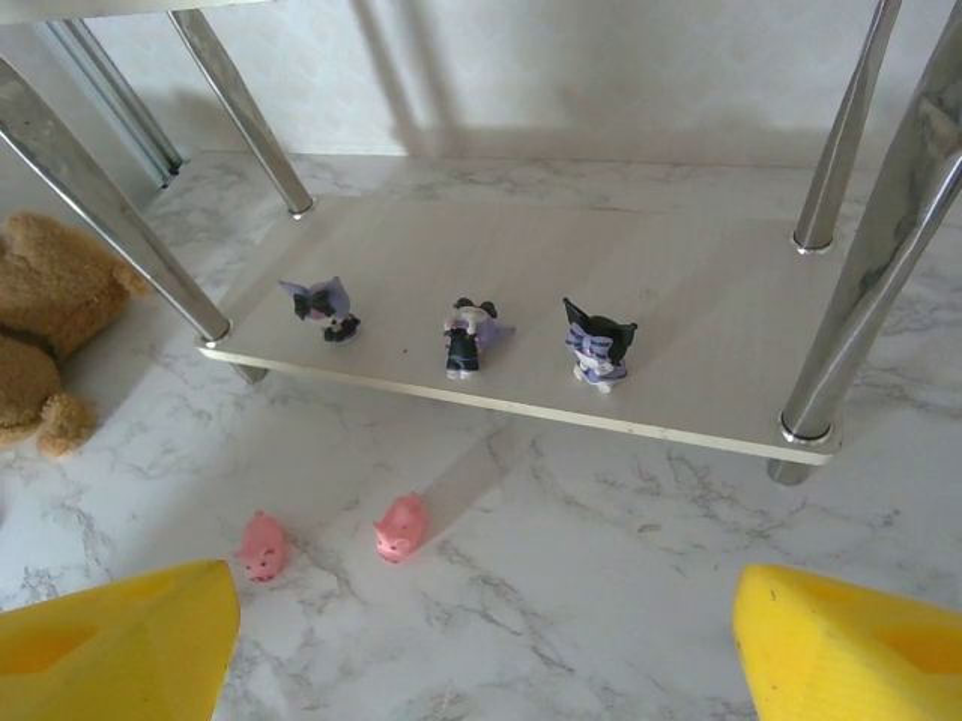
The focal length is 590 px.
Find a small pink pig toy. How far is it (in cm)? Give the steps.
Position in the image: (402, 526)
Edge pixels: (378, 552), (423, 506)
Apparent size = √((423 − 378)² + (552 − 506)²) = 64 px
Real size ≈ 4.5 cm
Depth = focal length × real size ÷ apparent size = 590 × 4.5 ÷ 64 = 41.5 cm
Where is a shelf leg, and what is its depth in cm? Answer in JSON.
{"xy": [920, 176], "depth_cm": 20.3}
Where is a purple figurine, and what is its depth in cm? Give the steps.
Position in the image: (322, 304)
Edge pixels: (301, 318), (346, 294)
Apparent size = √((346 − 301)² + (318 − 294)²) = 51 px
Real size ≈ 3.9 cm
Depth = focal length × real size ÷ apparent size = 590 × 3.9 ÷ 51 = 45.1 cm
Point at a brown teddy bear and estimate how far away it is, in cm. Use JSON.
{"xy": [65, 286], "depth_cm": 57.8}
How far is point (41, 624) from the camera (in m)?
0.071
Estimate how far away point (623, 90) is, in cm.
56.4
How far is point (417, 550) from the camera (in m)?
0.433
